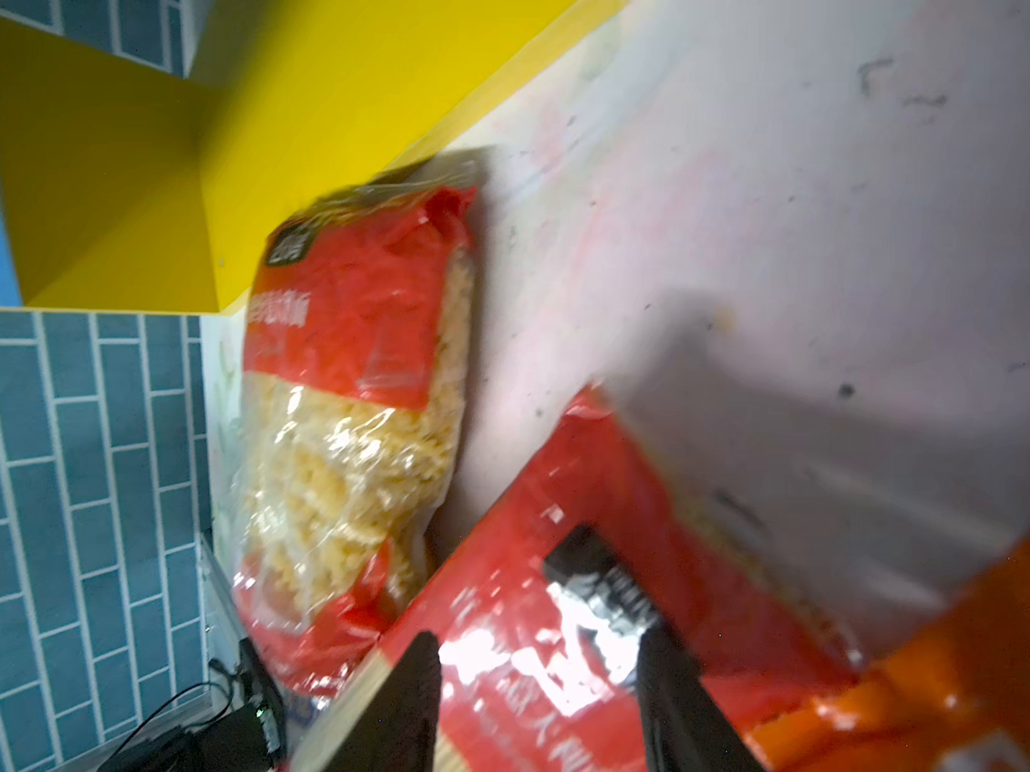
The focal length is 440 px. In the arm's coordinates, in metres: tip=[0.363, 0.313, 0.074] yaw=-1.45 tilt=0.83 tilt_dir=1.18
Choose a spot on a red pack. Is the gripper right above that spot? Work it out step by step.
Red pack: pixel (490, 621)
Spot straight below the gripper: (582, 612)
Offset right in the picture ≈ -0.026 m
Offset up in the picture ≈ -0.010 m
Picture right, in the arm's axes = (cos(yaw), sin(yaw)) = (cos(-1.45), sin(-1.45)) = (0.121, -0.993)
Picture up, in the arm's axes = (-sin(yaw), cos(yaw)) = (0.993, 0.121)
Move = offset right × picture right + offset up × picture up = -0.026 × (0.121, -0.993) + (-0.010) × (0.993, 0.121) = (-0.013, 0.025) m
Target = tip + move = (0.363, 0.313) + (-0.013, 0.025) = (0.350, 0.338) m
Length of the move = √((-0.013)² + 0.025²) = 0.028 m
Lined up (within 0.02 m)? 0.028 ≥ 0.02, so no
